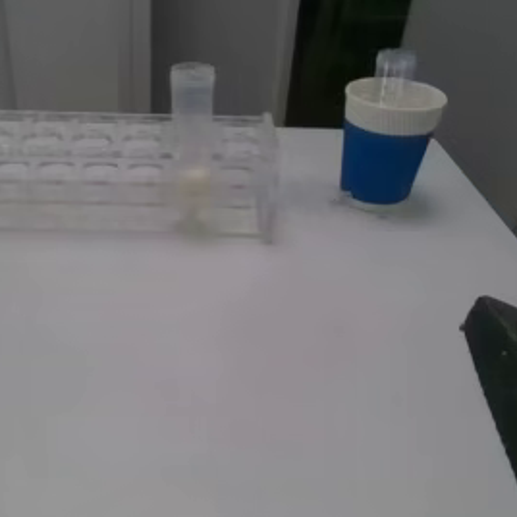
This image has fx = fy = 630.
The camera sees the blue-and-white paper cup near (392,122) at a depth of 47.5 cm.
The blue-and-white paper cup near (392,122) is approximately 6.4 cm in width.
